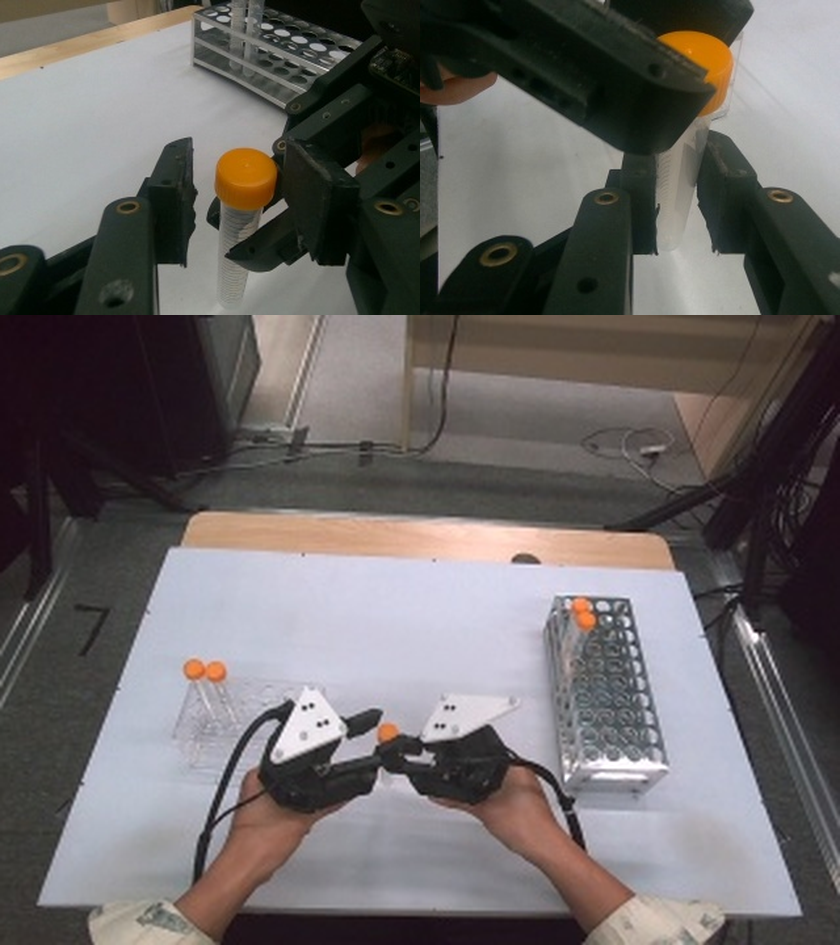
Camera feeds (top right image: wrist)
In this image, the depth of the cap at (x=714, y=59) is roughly 5.9 cm.
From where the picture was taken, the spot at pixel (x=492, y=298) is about 5.1 cm away.
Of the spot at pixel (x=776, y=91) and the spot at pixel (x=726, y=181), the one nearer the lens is the spot at pixel (x=726, y=181).
